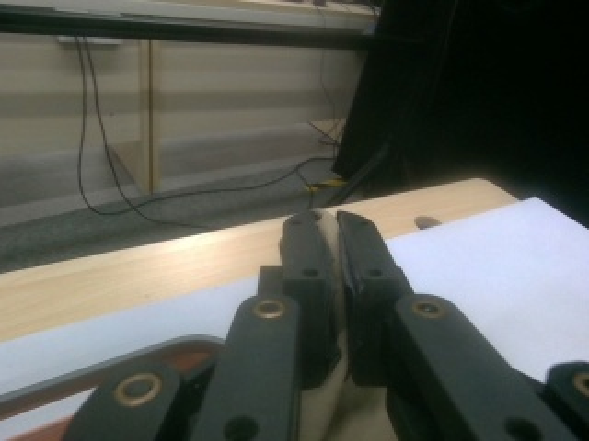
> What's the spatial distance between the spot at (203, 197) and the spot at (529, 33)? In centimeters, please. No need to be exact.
Just about 126 cm.
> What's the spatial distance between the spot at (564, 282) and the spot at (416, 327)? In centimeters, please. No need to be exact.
Just about 56 cm.
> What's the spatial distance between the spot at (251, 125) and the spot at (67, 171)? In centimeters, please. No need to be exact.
Just about 75 cm.
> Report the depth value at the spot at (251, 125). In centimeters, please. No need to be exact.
The camera is 169 cm from the spot at (251, 125).
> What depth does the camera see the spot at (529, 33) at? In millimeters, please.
Somewhere near 1246 mm.
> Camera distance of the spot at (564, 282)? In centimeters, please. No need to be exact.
Roughly 52 cm.
